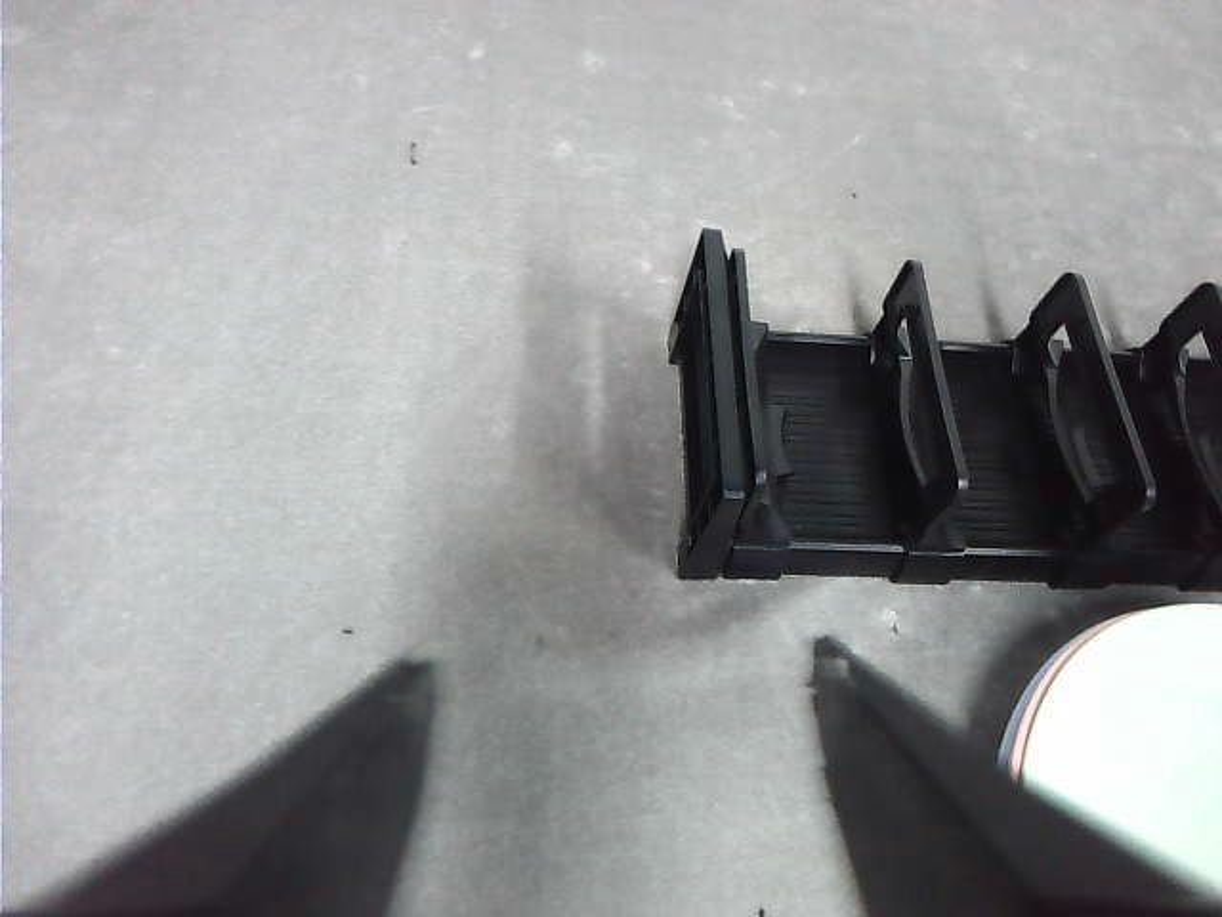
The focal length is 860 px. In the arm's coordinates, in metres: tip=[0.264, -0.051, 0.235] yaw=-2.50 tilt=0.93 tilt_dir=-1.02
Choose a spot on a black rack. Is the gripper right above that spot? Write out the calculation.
Black rack: at (1041, 457)
Where the gripper would land: (558, 874)
Gap right in the image ≈ 0.204 m
Gap up in the image ≈ 0.166 m
Image right, in the arm's axes = (cos(yaw), sin(yaw)) = (cos(-2.50), sin(-2.50)) = (-0.801, -0.598)
Image up, in the arm's axes = (-sin(yaw), cos(yaw)) = (0.598, -0.801)
Move = gap right × image right + gap up × image up = 0.204 × (-0.801, -0.598) + 0.166 × (0.598, -0.801) = (-0.064, -0.255) m
Target = tip + move = (0.264, -0.051) + (-0.064, -0.255) = (0.200, -0.306) m
Distance to move = √((-0.064)² + (-0.255)²) = 0.263 m
Lined up (within 0.02 m)? 0.263 ≥ 0.02, so no
